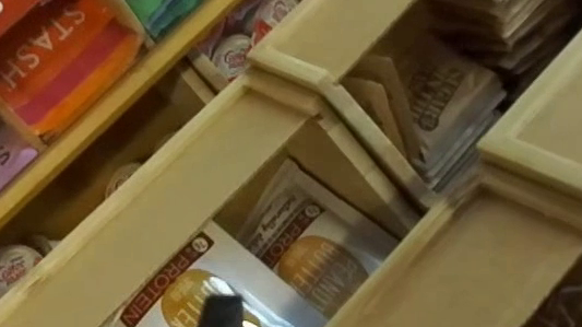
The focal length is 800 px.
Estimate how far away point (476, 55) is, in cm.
38.7
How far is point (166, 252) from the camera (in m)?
0.30
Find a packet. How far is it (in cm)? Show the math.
Pixel: (322, 245)
Edge pixels: (282, 278), (342, 200)
Size in the image = √((342 − 282)² + (278 − 200)²) = 98 px
Physical size ≈ 4.4 cm
Distance from the camera = focal length × physical size / size in the image = 800 × 4.4 / 98 = 35.9 cm
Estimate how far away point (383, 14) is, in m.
0.33
